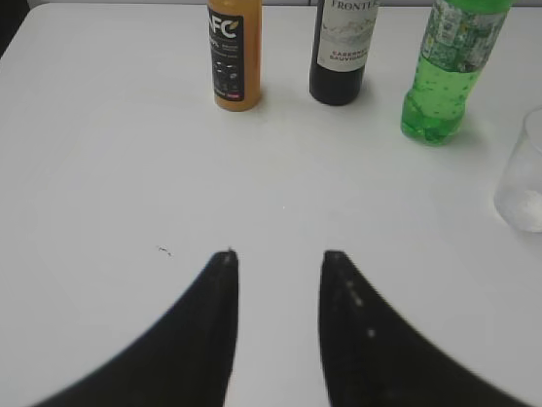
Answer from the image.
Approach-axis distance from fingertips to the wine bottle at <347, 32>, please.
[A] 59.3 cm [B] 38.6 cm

B

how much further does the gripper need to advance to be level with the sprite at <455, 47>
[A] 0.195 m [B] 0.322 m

B

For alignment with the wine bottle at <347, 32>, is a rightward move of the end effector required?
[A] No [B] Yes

B

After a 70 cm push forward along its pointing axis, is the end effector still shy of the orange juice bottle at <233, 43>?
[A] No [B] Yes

A

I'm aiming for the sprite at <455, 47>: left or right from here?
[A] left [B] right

B

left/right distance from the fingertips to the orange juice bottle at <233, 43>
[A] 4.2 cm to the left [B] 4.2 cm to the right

A

